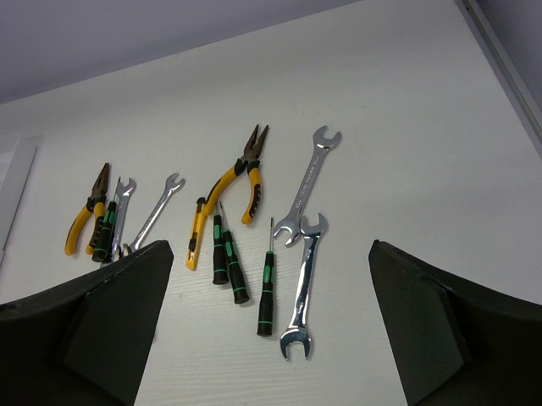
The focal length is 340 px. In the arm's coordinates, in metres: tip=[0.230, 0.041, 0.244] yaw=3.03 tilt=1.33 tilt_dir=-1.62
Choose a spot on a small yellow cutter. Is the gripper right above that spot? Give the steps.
Small yellow cutter: pixel (196, 238)
Where the gripper would land: (328, 319)
Offset right in the picture: about -0.167 m
Offset up in the picture: about 0.108 m
Picture right, in the arm's axes = (cos(yaw), sin(yaw)) = (cos(3.03), sin(3.03)) = (-0.994, 0.111)
Picture up, in the arm's axes = (-sin(yaw), cos(yaw)) = (-0.111, -0.994)
Move = offset right * picture right + offset up * picture up = -0.167 * (-0.994, 0.111) + 0.108 * (-0.111, -0.994) = (0.154, -0.126) m
New position = tip + move = (0.230, 0.041) + (0.154, -0.126) = (0.384, -0.085) m
Length of the move = sqrt(0.154^2 + (-0.126)^2) = 0.199 m
Lined up (within 0.02 m)? 0.199 >= 0.02, so no
